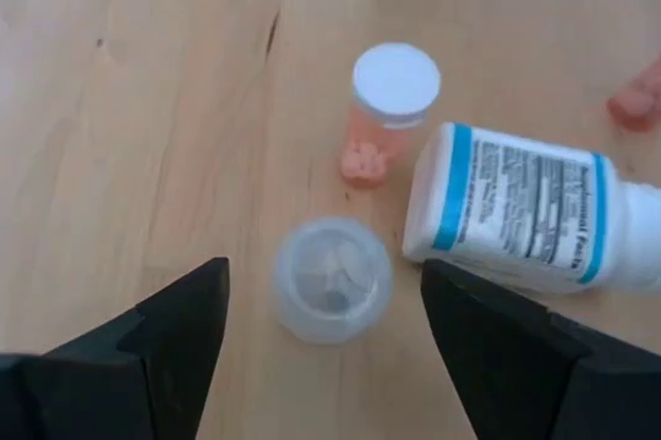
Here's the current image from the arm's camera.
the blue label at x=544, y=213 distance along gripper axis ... 0.025 meters
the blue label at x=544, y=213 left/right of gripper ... Right
